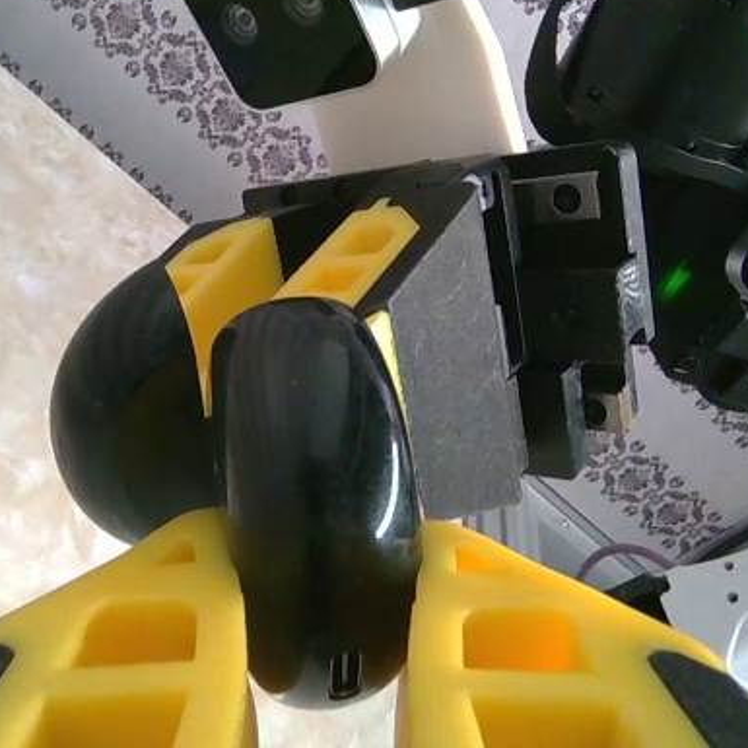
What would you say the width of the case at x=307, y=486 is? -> 0.7 inches
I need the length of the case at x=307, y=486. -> 1.6 inches
